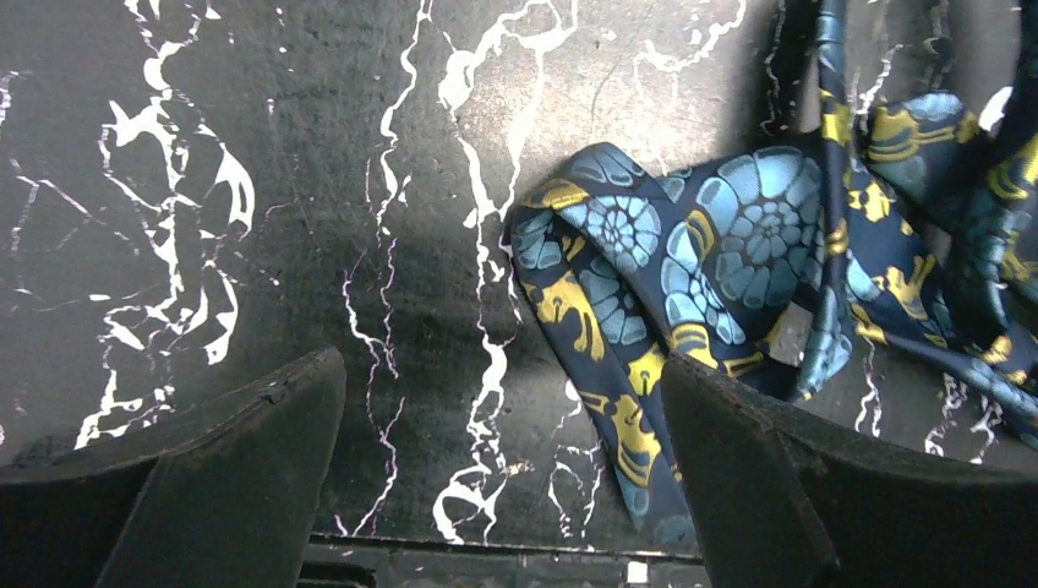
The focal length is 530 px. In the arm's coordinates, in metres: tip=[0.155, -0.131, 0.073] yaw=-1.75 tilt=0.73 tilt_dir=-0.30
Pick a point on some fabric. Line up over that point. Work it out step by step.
Fabric: at (668, 262)
Where the gripper would land: (487, 321)
Error right in the image ≈ 0.058 m
Error up in the image ≈ 0.025 m
Image right, in the arm's axes = (cos(yaw), sin(yaw)) = (cos(-1.75), sin(-1.75)) = (-0.178, -0.984)
Image up, in the arm's axes = (-sin(yaw), cos(yaw)) = (0.984, -0.178)
Move = error right × image right + error up × image up = 0.058 × (-0.178, -0.984) + 0.025 × (0.984, -0.178) = (0.014, -0.062) m
Target = tip + move = (0.155, -0.131) + (0.014, -0.062) = (0.169, -0.193) m
Distance to move = √(0.014² + (-0.062)²) = 0.064 m
Already lined up (within 0.02 m)? 0.064 ≥ 0.02, so no
